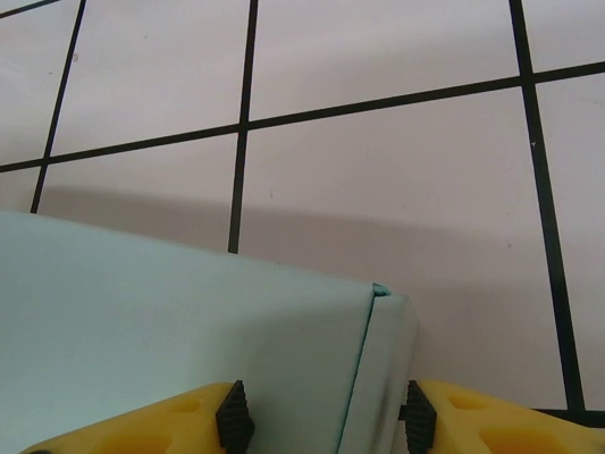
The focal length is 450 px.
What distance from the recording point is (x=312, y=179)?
15.5 cm

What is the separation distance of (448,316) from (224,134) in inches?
4.20

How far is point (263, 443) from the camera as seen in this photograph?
0.301ft

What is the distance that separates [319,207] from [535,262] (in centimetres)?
6.8

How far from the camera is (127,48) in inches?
8.37

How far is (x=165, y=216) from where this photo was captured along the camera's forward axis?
17.2 centimetres

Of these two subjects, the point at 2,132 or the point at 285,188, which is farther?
the point at 2,132

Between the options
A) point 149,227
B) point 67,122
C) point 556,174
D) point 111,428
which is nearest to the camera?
point 111,428

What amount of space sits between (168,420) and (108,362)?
0.048m

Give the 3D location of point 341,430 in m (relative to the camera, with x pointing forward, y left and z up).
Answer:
(0.087, -0.008, -0.040)

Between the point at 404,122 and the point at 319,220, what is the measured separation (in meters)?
0.044

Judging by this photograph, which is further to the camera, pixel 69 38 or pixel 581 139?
pixel 69 38

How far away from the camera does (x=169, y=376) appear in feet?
0.343

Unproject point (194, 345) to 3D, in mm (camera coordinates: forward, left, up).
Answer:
(104, 25, -28)

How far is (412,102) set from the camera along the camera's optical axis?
152 millimetres

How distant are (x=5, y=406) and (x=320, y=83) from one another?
0.142 m

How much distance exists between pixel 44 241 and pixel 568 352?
0.149 meters

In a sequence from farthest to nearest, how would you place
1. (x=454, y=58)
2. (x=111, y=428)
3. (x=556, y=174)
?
(x=454, y=58) → (x=556, y=174) → (x=111, y=428)

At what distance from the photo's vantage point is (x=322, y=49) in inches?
6.78

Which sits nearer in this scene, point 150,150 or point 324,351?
point 324,351

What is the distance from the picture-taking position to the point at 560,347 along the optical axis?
11.3 centimetres

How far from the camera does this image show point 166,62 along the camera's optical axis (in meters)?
0.200

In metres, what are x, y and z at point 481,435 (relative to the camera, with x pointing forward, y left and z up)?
(0.066, -0.027, -0.032)
